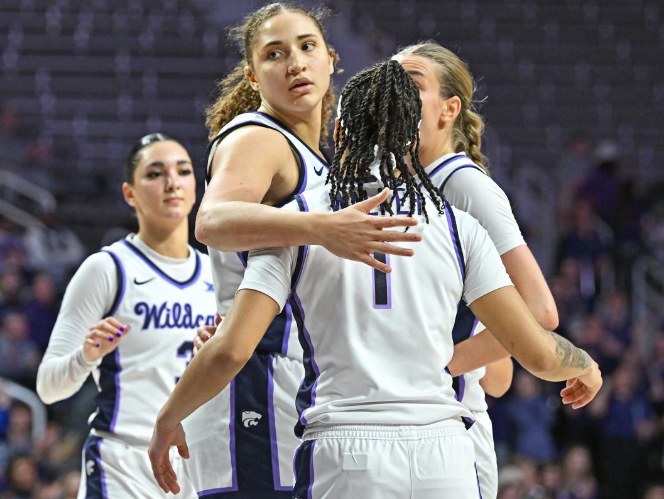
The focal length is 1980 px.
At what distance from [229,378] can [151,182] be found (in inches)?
162

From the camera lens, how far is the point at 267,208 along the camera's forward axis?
491cm

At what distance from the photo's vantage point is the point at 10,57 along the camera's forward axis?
27.9 metres

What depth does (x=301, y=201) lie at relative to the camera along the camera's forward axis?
4953mm

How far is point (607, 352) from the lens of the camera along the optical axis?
19984 millimetres

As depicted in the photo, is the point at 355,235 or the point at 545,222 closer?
the point at 355,235

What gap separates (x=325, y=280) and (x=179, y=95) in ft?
77.4

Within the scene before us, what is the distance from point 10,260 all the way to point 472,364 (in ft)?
47.3

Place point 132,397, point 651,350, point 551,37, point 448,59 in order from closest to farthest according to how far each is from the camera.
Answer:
point 448,59 < point 132,397 < point 651,350 < point 551,37

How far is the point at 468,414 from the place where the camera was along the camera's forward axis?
4.97 metres

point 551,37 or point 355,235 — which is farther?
point 551,37

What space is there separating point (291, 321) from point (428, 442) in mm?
1471

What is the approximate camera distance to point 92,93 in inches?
1096

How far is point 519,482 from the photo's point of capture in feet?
56.7

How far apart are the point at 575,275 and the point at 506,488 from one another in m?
5.54

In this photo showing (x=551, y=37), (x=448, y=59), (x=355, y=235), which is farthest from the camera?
(x=551, y=37)

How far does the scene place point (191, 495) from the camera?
8057mm

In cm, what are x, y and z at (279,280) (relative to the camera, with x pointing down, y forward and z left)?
(7, 476, 13)

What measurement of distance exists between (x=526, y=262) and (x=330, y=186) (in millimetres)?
957

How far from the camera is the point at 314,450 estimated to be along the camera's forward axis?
15.4 ft

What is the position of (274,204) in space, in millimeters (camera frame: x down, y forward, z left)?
(-132, 5769, 167)

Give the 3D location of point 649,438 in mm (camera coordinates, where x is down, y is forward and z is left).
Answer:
(1805, 18970, -3038)

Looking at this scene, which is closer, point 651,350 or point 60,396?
point 60,396
